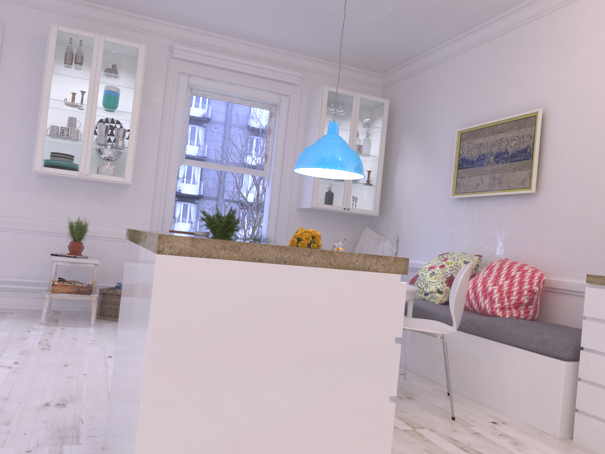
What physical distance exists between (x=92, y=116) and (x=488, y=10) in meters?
3.54

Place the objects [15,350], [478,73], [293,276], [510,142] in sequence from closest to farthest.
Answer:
[293,276] → [15,350] → [510,142] → [478,73]

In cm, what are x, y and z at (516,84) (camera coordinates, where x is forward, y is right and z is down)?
(423, 172, -115)

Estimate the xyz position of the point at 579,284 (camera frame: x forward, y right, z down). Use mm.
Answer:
(3467, 1836, 377)

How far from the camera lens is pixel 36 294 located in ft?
16.0

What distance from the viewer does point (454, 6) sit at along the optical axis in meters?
4.35

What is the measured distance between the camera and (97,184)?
5.08 meters

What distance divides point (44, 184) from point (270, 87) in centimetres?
250

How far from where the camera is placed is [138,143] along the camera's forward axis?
5.22 m

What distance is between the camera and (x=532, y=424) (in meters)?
2.82

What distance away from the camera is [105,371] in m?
3.04

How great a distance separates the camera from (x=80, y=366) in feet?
10.1

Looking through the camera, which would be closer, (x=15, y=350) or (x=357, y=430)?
(x=357, y=430)

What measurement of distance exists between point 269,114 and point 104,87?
1826mm

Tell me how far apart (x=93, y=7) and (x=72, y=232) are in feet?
7.18

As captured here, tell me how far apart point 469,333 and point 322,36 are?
3327 millimetres

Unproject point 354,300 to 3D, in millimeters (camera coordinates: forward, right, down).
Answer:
(1338, 132, 186)

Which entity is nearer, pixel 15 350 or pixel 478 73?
pixel 15 350

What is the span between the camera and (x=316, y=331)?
130cm

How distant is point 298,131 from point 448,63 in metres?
1.73

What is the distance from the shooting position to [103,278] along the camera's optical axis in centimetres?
511

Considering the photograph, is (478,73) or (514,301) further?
(478,73)

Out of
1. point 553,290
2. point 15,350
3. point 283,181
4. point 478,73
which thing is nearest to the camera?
point 15,350
